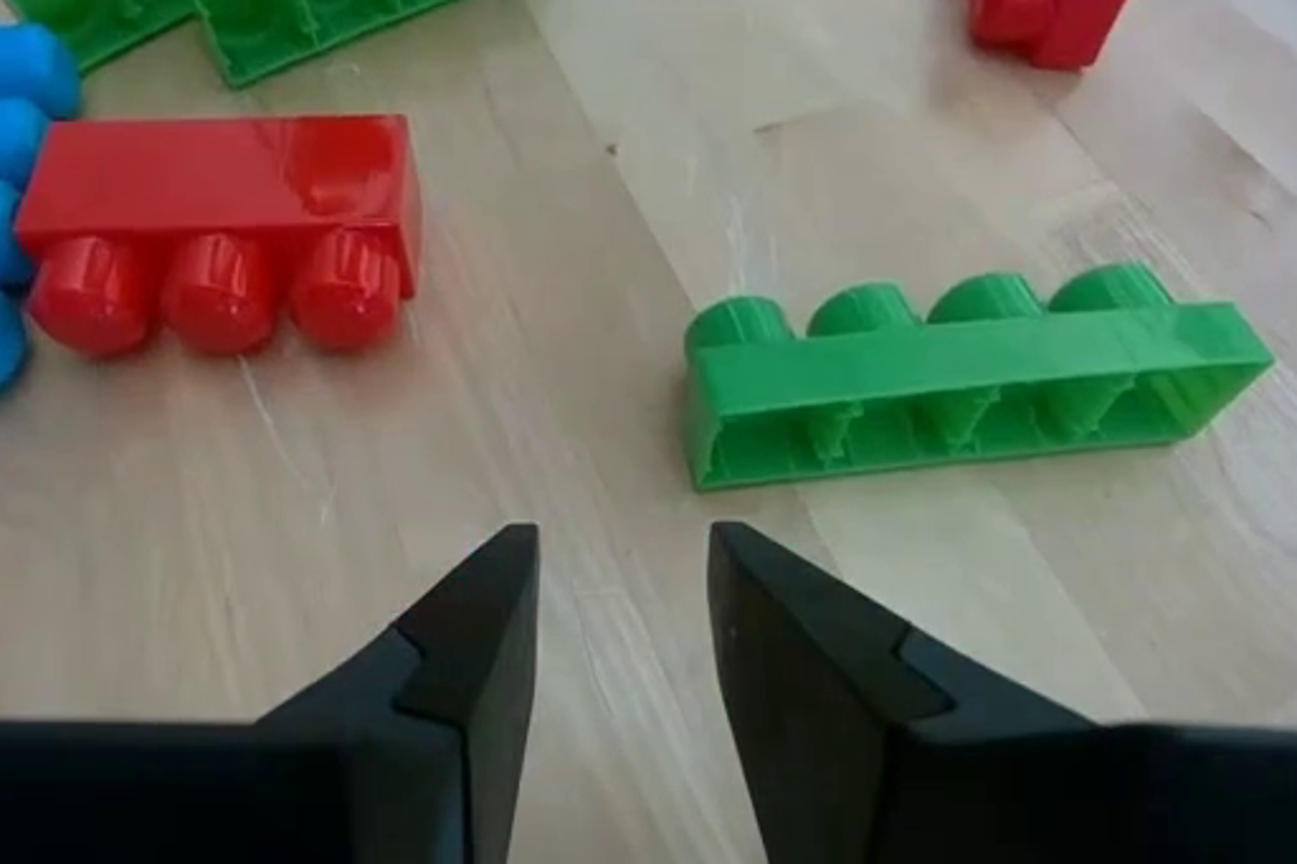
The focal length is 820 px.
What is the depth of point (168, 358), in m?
0.218
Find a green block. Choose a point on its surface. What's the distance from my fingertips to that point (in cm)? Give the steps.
Where the fingertips would meet: at (622, 550), depth ≈ 10.9 cm
Green block: at (1100, 371), depth ≈ 17.9 cm
Ahead = object depth − fingertip depth = 17.9 − 10.9 = 7.0 cm
Right of the fingertips ≈ 11.3 cm
Down from the fingertips ≈ -2.7 cm
Total distance = √(ahead² + right² + down²) = √(7.0² + 11.3² + (-2.7)²) = 13.6 cm
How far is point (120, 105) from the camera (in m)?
0.265
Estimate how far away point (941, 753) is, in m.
0.053
